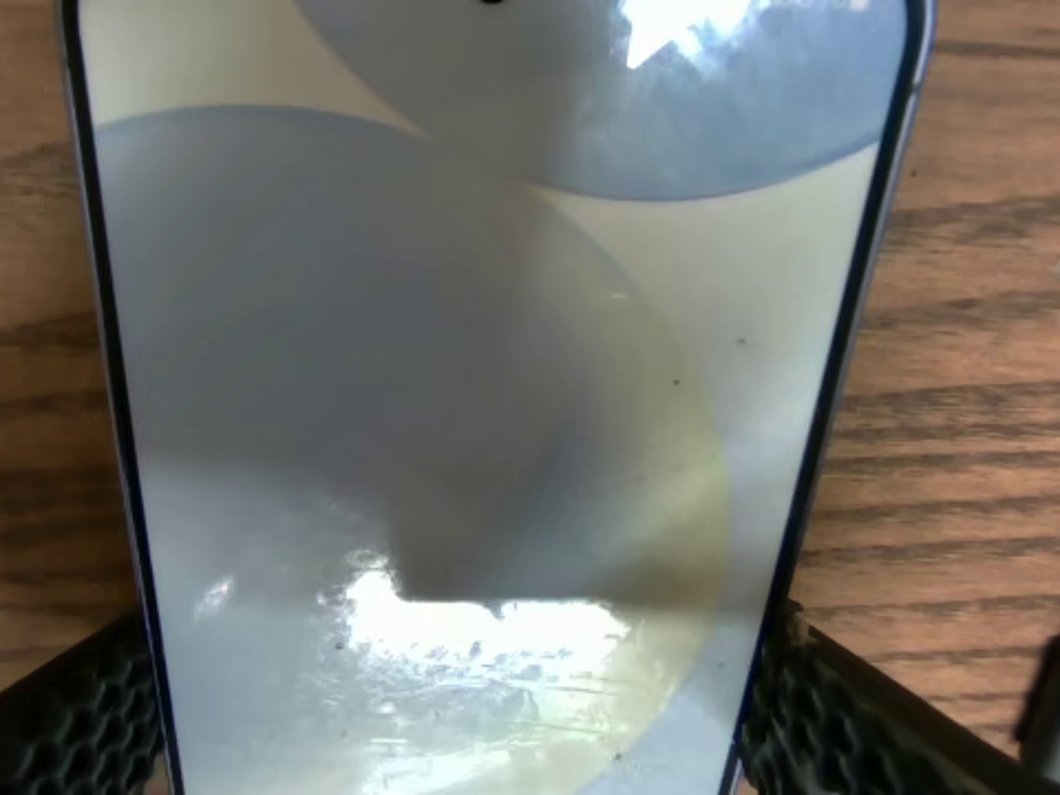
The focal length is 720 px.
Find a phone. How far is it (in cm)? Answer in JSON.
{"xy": [489, 224], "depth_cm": 6.5}
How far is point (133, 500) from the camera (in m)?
0.079
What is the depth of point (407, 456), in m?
0.075
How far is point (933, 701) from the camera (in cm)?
10.0
